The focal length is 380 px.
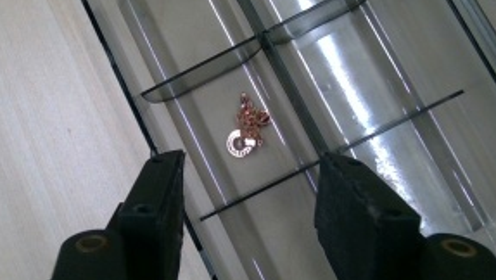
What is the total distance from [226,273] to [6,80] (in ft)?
0.49

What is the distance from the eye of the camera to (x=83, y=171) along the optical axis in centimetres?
18.0

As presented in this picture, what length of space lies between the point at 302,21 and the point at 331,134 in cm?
5.3

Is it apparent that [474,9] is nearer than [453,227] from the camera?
Yes

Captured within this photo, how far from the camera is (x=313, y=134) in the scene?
18.3 cm

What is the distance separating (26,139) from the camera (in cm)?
18.2

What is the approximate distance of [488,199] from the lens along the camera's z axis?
0.18 m

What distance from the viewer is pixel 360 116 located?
18.4 cm

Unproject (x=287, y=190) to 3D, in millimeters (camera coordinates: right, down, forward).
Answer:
(18, 24, 180)

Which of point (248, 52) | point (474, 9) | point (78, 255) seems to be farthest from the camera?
point (248, 52)

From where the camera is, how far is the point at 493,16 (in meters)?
0.19

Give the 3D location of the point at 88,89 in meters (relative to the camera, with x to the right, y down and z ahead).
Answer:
(-0.081, -0.026, 0.185)

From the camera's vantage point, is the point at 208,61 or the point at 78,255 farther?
the point at 208,61

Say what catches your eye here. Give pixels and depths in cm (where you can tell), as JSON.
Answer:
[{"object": "ring pendant", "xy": [244, 130]}, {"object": "organiser box", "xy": [401, 82], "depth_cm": 18.6}]

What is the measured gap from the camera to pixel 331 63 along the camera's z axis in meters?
0.19

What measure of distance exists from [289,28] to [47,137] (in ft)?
0.43

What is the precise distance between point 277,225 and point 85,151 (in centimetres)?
10.2

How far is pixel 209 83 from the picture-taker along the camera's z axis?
0.18 meters
